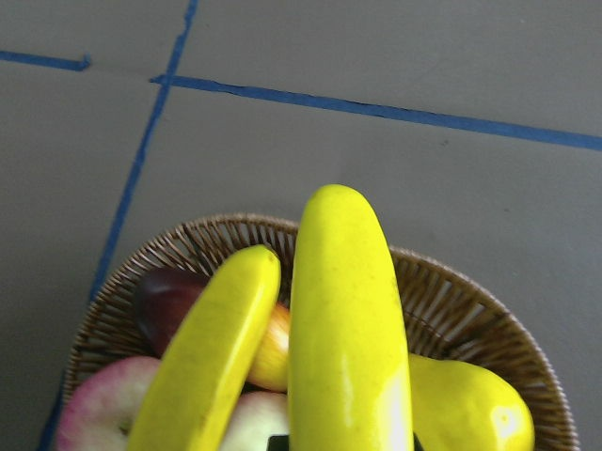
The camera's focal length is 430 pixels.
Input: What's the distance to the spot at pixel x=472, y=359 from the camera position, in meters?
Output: About 0.274 meters.
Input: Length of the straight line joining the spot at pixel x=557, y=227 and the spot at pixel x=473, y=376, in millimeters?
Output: About 132 millimeters.
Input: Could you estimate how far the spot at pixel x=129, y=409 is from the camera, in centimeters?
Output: About 24.5 centimeters.
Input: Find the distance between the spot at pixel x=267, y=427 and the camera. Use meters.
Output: About 0.237 meters.
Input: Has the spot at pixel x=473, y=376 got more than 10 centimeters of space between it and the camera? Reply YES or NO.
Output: YES.
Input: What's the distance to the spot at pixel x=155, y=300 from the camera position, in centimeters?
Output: About 27.8 centimeters.
